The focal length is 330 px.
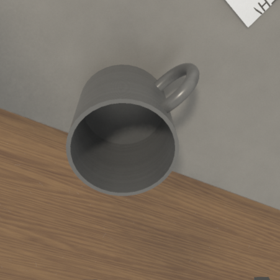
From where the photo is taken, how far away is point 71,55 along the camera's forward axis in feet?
0.954

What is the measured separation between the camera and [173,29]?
11.13 inches

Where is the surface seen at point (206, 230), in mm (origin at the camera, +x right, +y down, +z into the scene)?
(255, 348, 1247)

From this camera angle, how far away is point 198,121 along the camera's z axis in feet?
1.068

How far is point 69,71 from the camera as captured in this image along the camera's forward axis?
29.7 cm

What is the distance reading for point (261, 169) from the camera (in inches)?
14.06

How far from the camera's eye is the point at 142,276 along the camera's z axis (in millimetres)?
1349

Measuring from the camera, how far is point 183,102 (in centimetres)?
31.5

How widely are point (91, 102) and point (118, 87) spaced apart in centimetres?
2.4

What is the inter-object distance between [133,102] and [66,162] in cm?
88.6

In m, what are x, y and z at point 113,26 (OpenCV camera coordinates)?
(-0.021, -0.095, 0.280)

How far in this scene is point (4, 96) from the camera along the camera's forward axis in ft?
1.005

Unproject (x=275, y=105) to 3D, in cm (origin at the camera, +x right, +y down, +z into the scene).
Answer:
(13.6, -3.4, 32.1)

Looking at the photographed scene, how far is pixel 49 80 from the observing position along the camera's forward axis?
0.301m

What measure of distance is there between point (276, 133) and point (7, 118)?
0.844m
